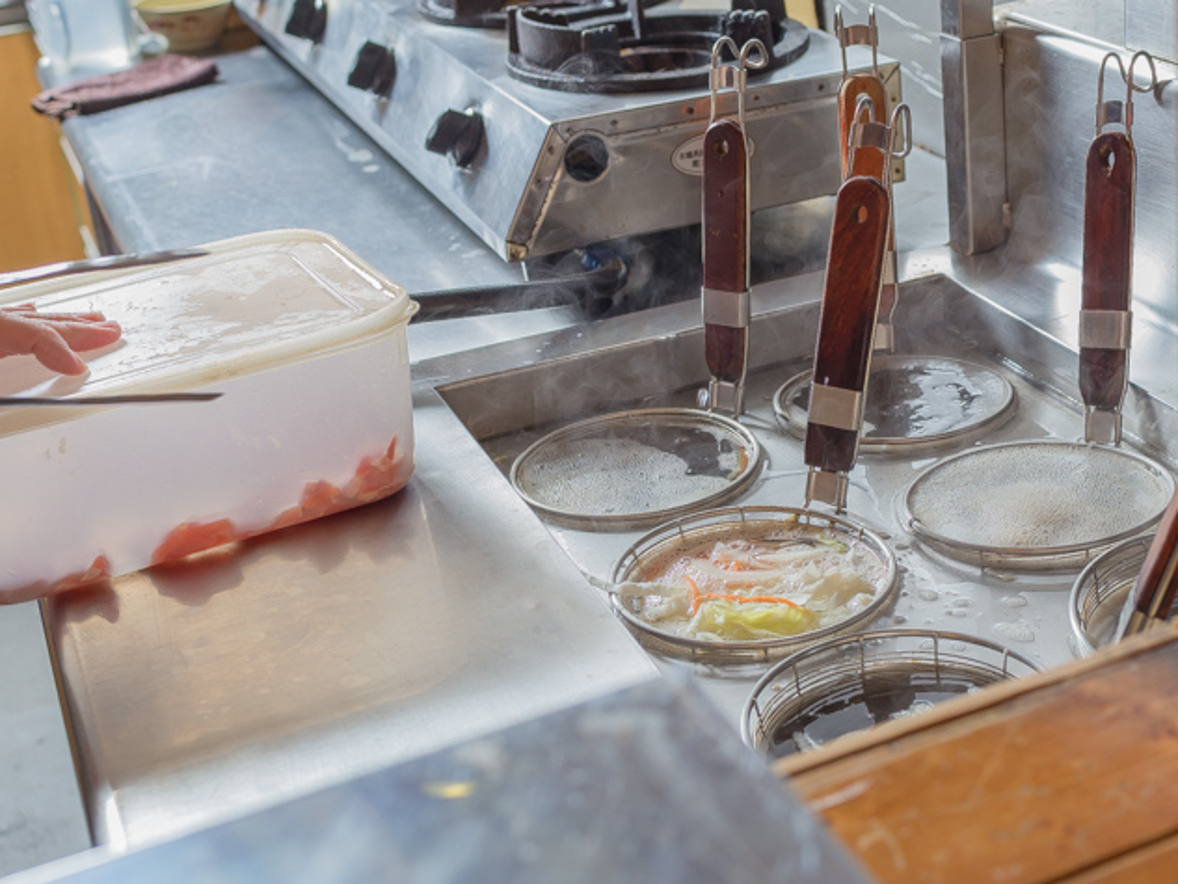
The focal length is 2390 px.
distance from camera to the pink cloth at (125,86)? ~2.41 m
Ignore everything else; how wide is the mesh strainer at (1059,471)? ~0.15 m
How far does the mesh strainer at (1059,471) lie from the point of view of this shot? ~1.52 m
